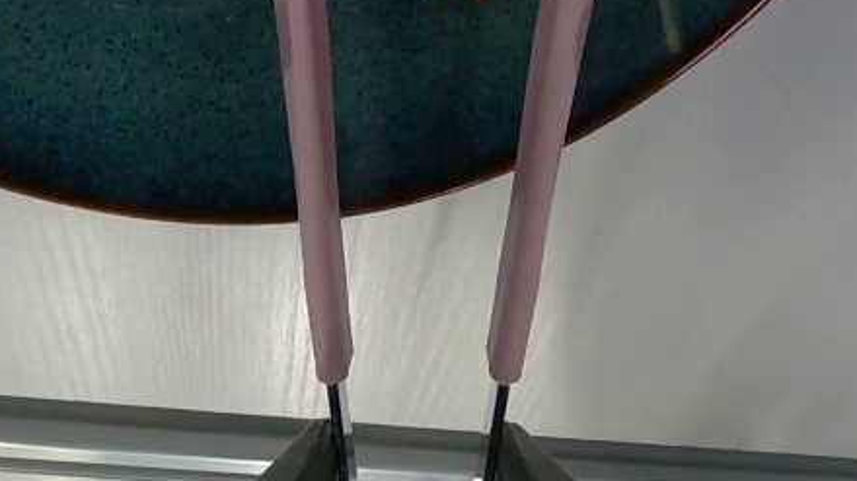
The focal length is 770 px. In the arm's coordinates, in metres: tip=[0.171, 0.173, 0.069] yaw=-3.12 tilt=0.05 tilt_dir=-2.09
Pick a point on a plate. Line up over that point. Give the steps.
Plate: pixel (86, 37)
Going straight down, the gripper lands at: (409, 224)
Offset right in the image ≈ -0.057 m
Offset up in the image ≈ 0.060 m
Image right, in the arm's axes = (cos(yaw), sin(yaw)) = (cos(-3.12), sin(-3.12)) = (-1.000, -0.022)
Image up, in the arm's axes = (-sin(yaw), cos(yaw)) = (0.022, -1.000)
Move = offset right × image right + offset up × image up = -0.057 × (-1.000, -0.022) + 0.060 × (0.022, -1.000) = (0.058, -0.059) m
Goal = tip + move = (0.171, 0.173) + (0.058, -0.059) = (0.229, 0.114) m
Distance to move = √(0.058² + (-0.059)²) = 0.083 m
Lined up before the move (within 0.02 m)? 0.083 ≥ 0.02, so no
